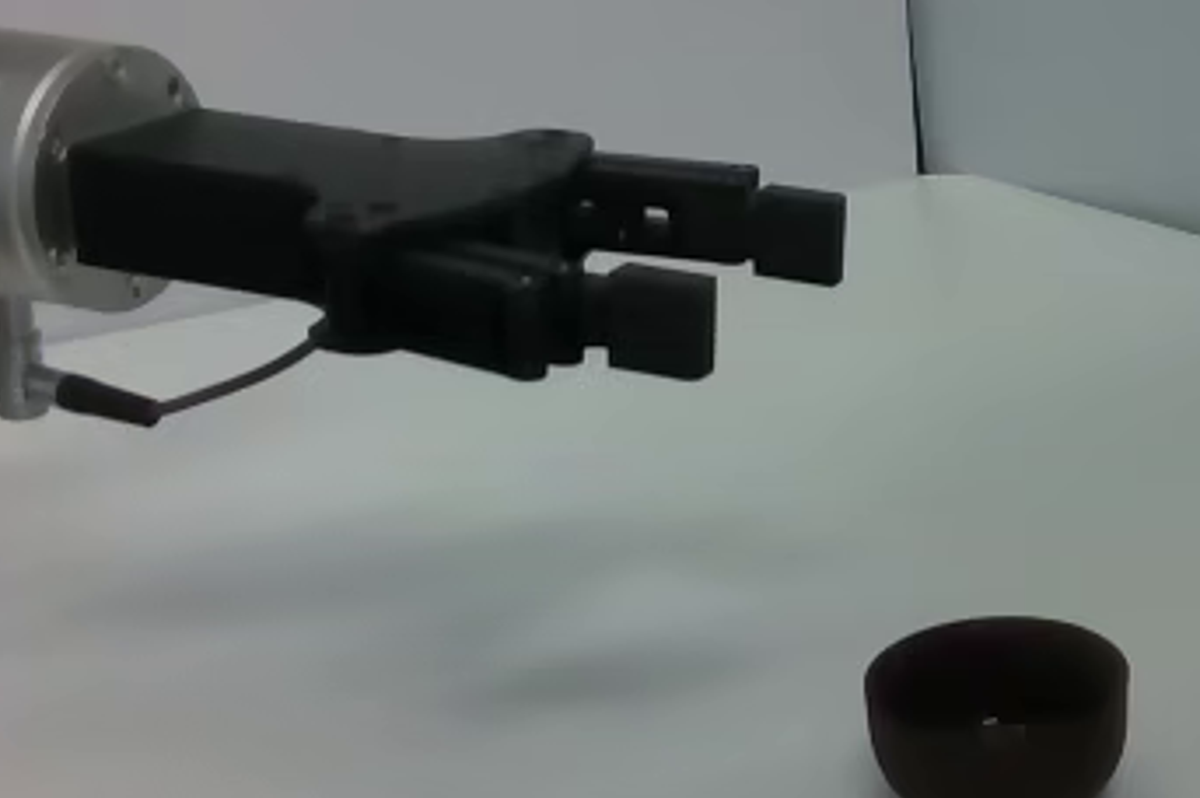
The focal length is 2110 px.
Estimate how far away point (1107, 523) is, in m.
0.55
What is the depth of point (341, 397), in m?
0.71
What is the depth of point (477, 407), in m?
0.69
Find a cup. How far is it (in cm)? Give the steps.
Pixel: (998, 726)
Opposite edges: (869, 731), (1128, 731)
Size in the image = 1128 - 869 = 259 px
Physical size ≈ 4.9 cm
Distance from the camera = focal length × physical size / size in the image = 2110 × 4.9 / 259 = 39.9 cm
